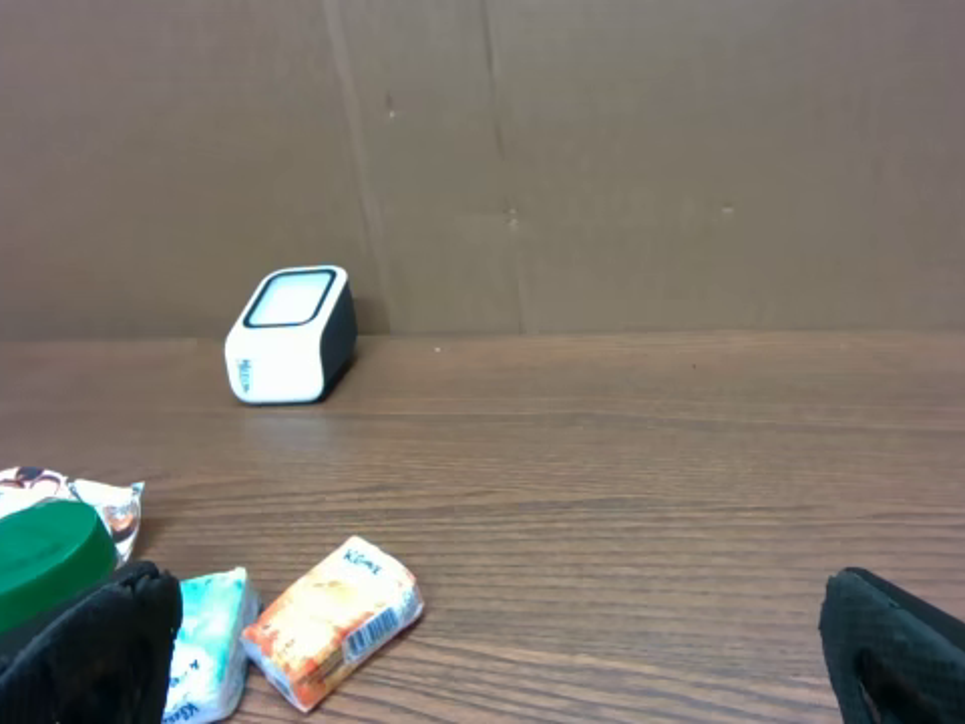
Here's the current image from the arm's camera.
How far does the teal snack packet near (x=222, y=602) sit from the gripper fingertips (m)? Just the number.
0.281
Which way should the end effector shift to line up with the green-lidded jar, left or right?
left
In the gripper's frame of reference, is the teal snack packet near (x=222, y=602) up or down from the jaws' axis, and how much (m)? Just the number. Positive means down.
0.171
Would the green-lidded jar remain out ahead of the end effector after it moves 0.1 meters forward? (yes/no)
Yes.
